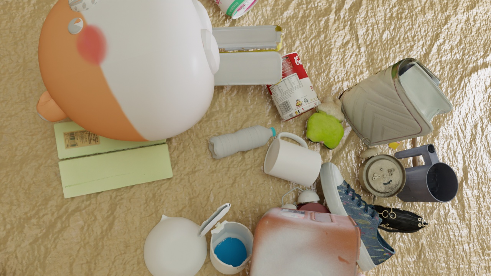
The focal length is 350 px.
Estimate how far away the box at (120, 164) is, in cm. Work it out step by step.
Edges: (57, 163), (170, 162)
True span ~ 20.3 cm
Span in pixels = sqrt((170 - 57)**2 + (163 - 162)**2) = 113 px
Depth = focal length * true span / span in pixels = 350 * 20.3 / 113 = 62.9 cm
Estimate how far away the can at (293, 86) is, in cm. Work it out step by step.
Edges: (282, 56), (308, 110)
True span ~ 12.4 cm
Span in pixels = sqrt((308 - 282)**2 + (110 - 56)**2) = 60 px
Depth = focal length * true span / span in pixels = 350 * 12.4 / 60 = 72.3 cm
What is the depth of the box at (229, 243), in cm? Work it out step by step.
Edges: (207, 218), (245, 268)
True span ~ 10.4 cm
Span in pixels = sqrt((245 - 207)**2 + (268 - 218)**2) = 63 px
Depth = focal length * true span / span in pixels = 350 * 10.4 / 63 = 57.8 cm
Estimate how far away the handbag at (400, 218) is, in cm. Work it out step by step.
Edges: (379, 216), (428, 224)
True span ~ 10.5 cm
Span in pixels = sqrt((428 - 379)**2 + (224 - 216)**2) = 50 px
Depth = focal length * true span / span in pixels = 350 * 10.5 / 50 = 73.5 cm
